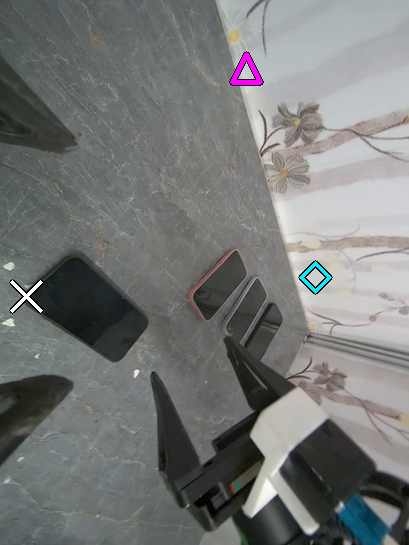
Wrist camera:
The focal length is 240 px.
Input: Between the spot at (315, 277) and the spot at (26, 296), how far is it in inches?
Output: 27.3 inches
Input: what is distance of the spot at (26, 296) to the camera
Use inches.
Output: 10.3 inches
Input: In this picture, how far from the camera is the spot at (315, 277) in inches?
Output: 29.4 inches
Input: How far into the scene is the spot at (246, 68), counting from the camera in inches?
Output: 19.3 inches
